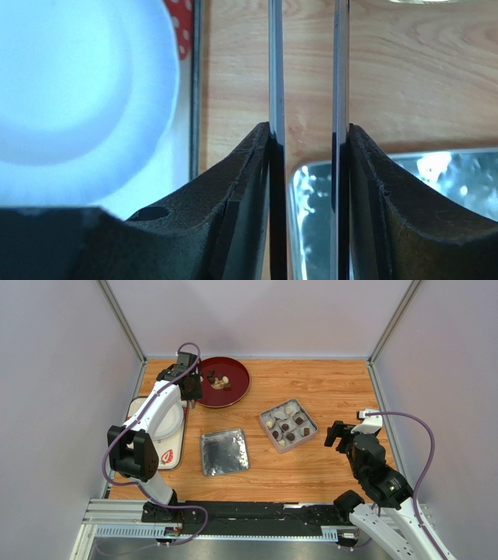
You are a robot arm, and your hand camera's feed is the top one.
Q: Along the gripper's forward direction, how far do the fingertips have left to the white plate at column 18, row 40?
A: Looks like 12.1cm.
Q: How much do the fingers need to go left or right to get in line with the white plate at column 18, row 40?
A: My estimate is 20.0cm left.
